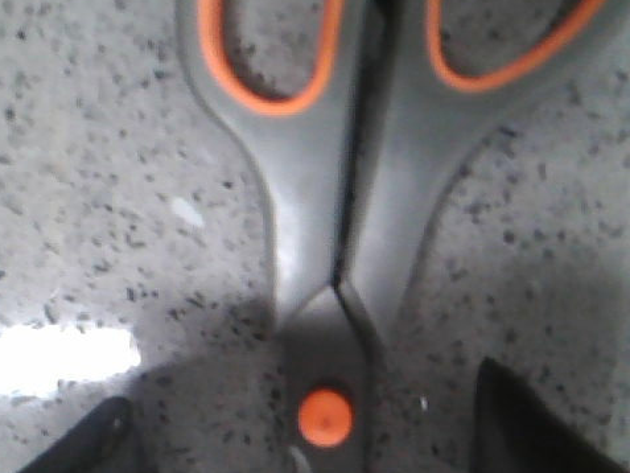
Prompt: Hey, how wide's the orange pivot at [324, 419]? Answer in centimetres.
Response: 1.0 cm

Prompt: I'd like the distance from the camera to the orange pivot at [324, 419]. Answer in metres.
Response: 0.119 m

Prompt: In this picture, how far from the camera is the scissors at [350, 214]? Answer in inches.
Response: 4.7 in

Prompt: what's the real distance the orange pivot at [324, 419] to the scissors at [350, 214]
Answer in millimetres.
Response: 38 mm

